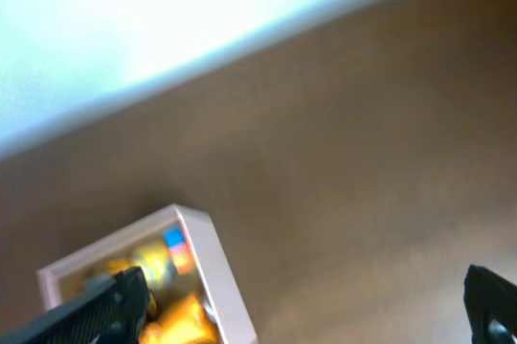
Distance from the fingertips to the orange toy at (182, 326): 35.8 cm.
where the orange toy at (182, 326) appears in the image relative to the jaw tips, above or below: Below.
